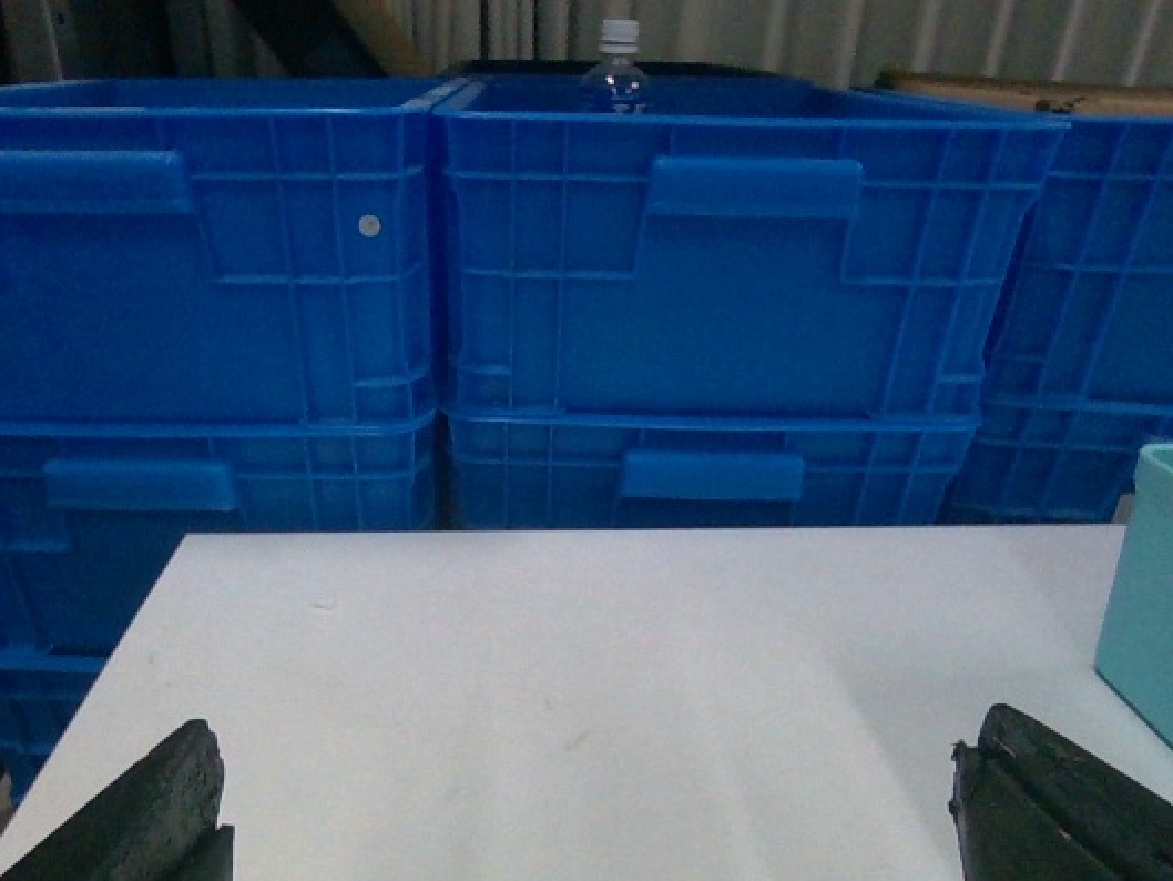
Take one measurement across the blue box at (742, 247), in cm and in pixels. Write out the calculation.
Physical span ~ 29.9 cm
Endpoints: (451, 247), (1012, 247)
Span in the image = 1012 - 451 = 561 px
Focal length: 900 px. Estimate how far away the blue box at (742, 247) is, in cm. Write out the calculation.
Distance from the camera = focal length * physical span / span in the image = 900 * 29.9 / 561 = 48.0 cm
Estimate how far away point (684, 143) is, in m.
0.44
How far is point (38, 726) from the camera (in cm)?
57.9
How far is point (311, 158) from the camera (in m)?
0.41
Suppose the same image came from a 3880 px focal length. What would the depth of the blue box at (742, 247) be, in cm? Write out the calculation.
Distance from the camera = focal length * physical span / span in the image = 3880 * 29.9 / 561 = 206.8 cm
